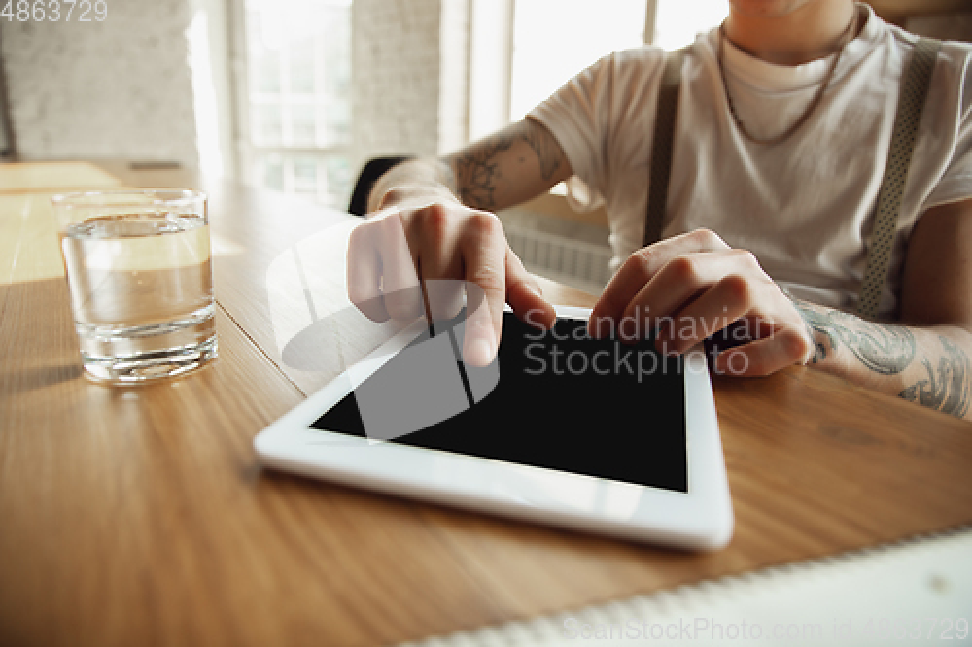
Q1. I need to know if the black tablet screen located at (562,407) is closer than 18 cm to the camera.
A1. no

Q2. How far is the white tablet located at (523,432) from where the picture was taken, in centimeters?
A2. 27.8 cm, roughly.

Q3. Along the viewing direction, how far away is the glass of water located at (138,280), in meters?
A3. About 0.318 m from the camera.

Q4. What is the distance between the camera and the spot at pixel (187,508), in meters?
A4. The depth is 0.240 m.

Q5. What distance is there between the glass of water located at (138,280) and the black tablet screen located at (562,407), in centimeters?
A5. 20.2 cm

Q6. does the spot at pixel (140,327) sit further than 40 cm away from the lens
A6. no

